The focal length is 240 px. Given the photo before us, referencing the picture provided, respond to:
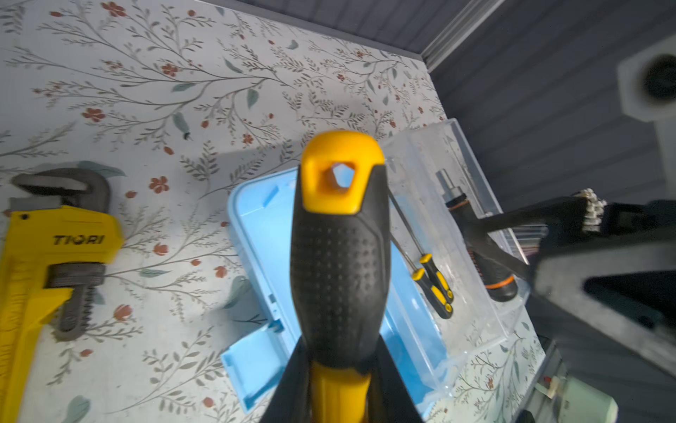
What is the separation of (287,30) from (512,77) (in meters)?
0.49

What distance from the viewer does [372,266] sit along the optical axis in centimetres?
6.4

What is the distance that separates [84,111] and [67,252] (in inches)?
5.09

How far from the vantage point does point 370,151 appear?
65 millimetres

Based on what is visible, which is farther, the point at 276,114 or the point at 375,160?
the point at 276,114

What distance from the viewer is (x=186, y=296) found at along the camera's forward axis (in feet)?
0.73

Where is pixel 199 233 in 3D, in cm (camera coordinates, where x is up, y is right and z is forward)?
(-2.1, -14.2, 24.1)

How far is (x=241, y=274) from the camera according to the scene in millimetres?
251

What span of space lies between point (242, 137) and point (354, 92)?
234 millimetres

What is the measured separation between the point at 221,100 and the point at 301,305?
30.6 cm

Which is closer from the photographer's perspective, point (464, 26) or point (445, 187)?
point (445, 187)

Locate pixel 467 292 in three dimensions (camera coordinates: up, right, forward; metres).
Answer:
(-0.085, 0.146, 0.268)

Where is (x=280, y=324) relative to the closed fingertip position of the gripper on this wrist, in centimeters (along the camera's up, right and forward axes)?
(-3.5, -4.7, 9.9)

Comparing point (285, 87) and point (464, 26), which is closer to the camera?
point (285, 87)

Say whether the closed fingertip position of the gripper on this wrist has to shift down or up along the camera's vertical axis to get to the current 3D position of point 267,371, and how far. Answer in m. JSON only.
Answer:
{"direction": "down", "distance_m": 0.077}

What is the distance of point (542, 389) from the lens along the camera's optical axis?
468 millimetres

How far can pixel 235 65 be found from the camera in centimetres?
31.9

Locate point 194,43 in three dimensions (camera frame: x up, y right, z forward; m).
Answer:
(0.198, -0.180, 0.297)

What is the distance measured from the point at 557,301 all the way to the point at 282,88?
36.8 centimetres

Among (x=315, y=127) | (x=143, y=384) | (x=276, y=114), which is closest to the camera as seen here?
(x=143, y=384)

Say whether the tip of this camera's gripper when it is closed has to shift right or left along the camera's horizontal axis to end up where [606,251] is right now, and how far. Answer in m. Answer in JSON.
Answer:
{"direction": "right", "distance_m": 0.094}

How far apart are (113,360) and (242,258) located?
11.8 centimetres

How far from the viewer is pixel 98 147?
219 millimetres

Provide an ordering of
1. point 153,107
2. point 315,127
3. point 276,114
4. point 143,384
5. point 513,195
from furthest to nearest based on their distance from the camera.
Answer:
point 513,195 → point 315,127 → point 276,114 → point 153,107 → point 143,384

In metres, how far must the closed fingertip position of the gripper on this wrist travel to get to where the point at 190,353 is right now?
0.19

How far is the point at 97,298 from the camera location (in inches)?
7.56

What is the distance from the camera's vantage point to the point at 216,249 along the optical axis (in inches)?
9.69
